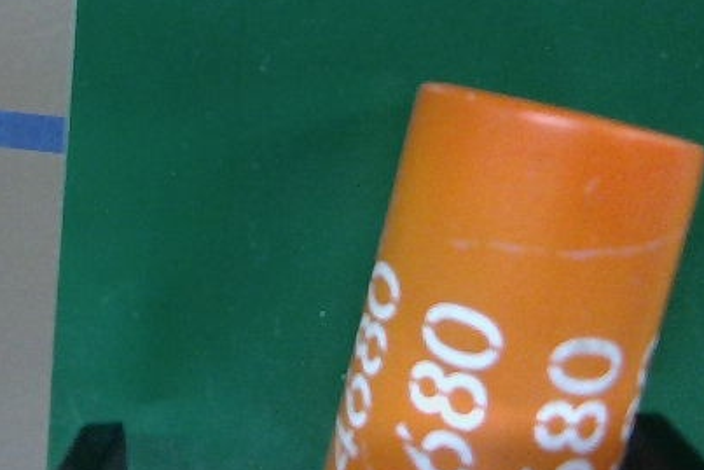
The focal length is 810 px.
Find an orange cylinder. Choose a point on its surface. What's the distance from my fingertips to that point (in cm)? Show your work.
Where the fingertips would meet: at (367, 437), depth ≈ 16.0 cm
Orange cylinder: at (535, 231), depth ≈ 11.6 cm
Forward = object depth - fingertip depth = 11.6 - 16.0 = -4.4 cm
Right of the fingertips ≈ 2.1 cm
Down from the fingertips ≈ -4.5 cm
Total distance = sqrt(forward^2 + right^2 + down^2) = sqrt((-4.4)^2 + 2.1^2 + (-4.5)^2) = 6.6 cm
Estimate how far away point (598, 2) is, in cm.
15.0
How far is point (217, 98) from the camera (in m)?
0.15
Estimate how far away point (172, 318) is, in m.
0.15
